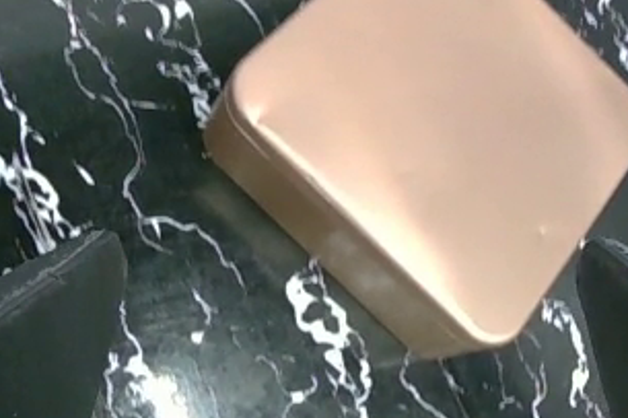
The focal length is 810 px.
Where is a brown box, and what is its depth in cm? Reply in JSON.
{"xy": [425, 126], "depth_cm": 39.1}
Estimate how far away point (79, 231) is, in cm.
38.0
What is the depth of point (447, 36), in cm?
41.5
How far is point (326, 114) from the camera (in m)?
0.374
